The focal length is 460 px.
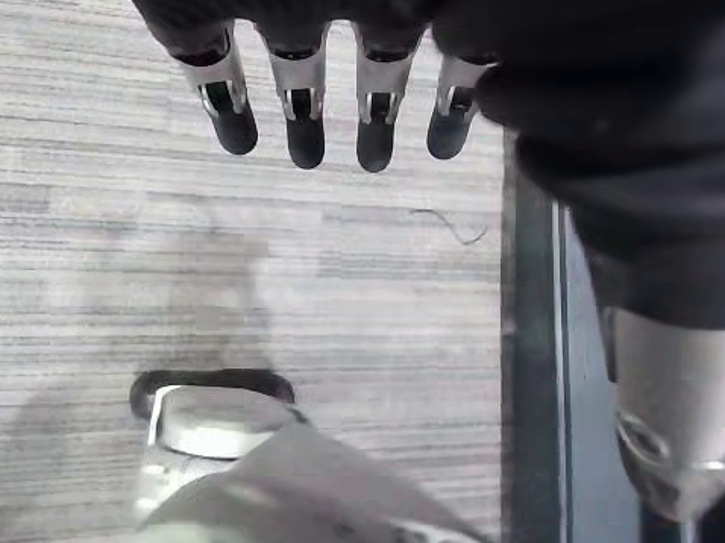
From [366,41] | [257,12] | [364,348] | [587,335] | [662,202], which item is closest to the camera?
[662,202]

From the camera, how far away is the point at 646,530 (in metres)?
0.55

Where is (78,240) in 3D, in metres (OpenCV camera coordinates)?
(-0.330, -0.036, 0.531)

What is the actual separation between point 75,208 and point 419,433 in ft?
1.64

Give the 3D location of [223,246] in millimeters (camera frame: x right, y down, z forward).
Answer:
(-172, -31, 568)

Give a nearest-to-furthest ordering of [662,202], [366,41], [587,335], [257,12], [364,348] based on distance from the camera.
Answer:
[662,202], [257,12], [366,41], [587,335], [364,348]

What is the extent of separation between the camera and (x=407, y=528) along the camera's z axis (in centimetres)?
16.9

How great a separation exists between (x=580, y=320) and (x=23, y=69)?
706 millimetres

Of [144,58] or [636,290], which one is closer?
[636,290]

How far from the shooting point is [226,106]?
0.14 metres

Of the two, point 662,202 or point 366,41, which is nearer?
point 662,202

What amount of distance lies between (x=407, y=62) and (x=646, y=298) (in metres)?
0.10

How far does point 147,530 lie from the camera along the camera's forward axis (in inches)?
6.61

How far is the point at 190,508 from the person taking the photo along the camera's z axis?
0.17 meters

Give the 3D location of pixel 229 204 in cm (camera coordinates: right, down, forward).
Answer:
(-16.6, -8.5, 57.4)

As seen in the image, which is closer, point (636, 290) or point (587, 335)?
point (636, 290)

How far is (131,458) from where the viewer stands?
523 millimetres

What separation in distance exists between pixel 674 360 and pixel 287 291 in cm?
52.7

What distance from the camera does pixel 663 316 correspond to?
7.0 cm

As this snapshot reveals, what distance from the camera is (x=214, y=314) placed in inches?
21.96

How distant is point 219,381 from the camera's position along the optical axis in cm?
55.1

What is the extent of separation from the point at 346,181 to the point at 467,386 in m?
0.32

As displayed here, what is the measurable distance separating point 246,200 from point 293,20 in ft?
1.68
